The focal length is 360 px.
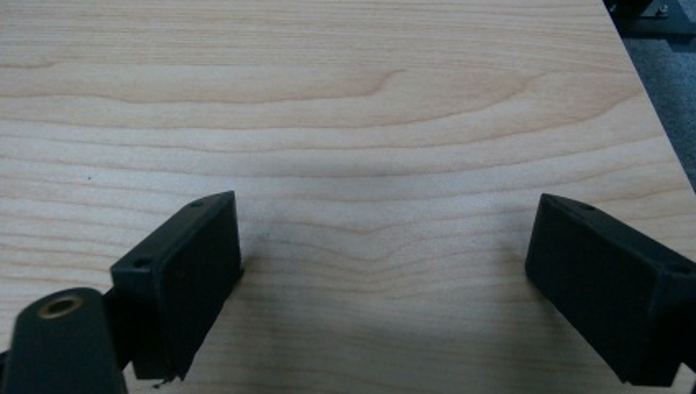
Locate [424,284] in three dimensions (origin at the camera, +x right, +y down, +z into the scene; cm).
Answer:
(2.1, 2.4, 9.8)

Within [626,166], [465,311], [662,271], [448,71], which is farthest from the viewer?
[448,71]

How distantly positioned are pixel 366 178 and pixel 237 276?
4.8cm

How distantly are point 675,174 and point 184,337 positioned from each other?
14.6cm

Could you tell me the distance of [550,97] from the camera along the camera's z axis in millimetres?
128

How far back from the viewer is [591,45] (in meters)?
0.141

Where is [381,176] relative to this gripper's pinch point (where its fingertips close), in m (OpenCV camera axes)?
(0.002, -0.013, 0.001)

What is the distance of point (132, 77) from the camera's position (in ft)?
0.442

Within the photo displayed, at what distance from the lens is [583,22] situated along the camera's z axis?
147 millimetres

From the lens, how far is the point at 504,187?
4.38 inches

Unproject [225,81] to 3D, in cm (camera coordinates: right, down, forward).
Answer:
(-4.6, -4.3, 13.3)

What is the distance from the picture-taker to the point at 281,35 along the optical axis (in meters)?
0.145

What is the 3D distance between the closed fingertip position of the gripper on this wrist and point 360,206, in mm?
7

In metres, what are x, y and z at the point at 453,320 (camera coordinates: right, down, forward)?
(0.028, 0.033, 0.093)

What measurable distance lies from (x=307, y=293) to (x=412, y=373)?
0.033 metres

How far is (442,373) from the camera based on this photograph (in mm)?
88

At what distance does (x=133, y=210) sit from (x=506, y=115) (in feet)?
0.416

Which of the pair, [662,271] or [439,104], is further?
[439,104]

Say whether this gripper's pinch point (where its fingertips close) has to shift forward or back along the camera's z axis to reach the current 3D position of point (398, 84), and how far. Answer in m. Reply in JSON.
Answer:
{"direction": "forward", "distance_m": 0.019}

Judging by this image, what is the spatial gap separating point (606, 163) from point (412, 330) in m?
0.084

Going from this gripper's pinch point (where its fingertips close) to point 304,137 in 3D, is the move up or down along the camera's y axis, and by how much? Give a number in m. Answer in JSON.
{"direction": "up", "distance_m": 0.027}

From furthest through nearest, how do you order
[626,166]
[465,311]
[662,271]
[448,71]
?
[448,71]
[626,166]
[465,311]
[662,271]

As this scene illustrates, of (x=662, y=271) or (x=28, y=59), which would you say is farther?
(x=28, y=59)

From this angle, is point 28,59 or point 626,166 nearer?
point 626,166

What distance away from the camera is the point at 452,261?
101 millimetres

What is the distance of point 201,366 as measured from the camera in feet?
0.291

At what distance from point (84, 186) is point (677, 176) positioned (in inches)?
7.43
